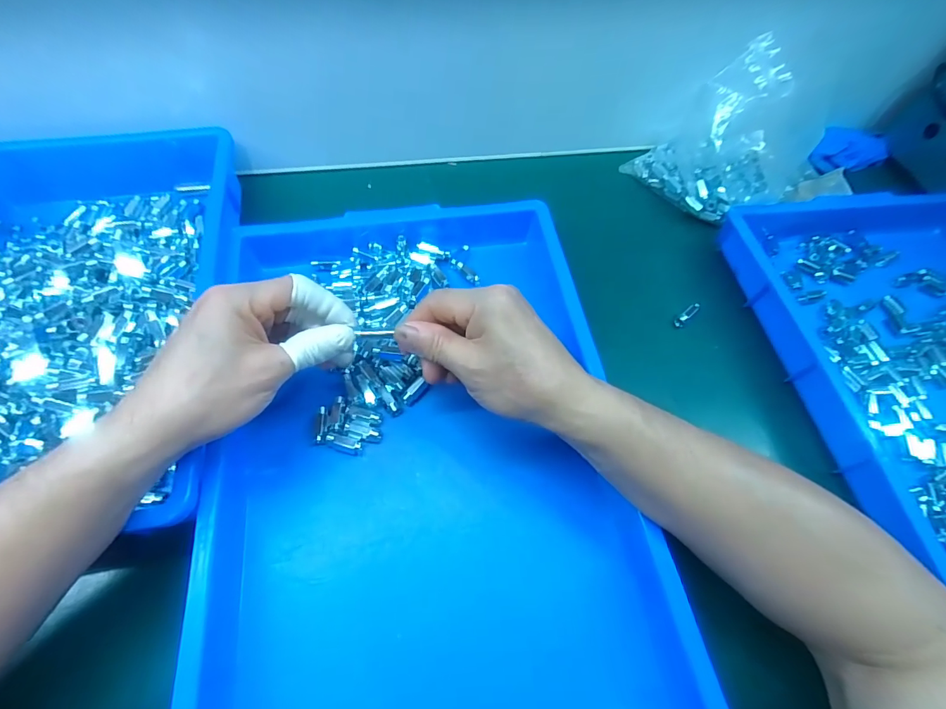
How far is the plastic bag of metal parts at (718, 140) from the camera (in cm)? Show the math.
Edges: (628, 175), (773, 34)
Physical size ~ 20.9 cm
Apparent size = sqrt((773 - 628)**2 + (175 - 34)**2) = 202 px
Focal length ~ 430 px
Depth = focal length * physical size / apparent size = 430 * 20.9 / 202 = 44.5 cm
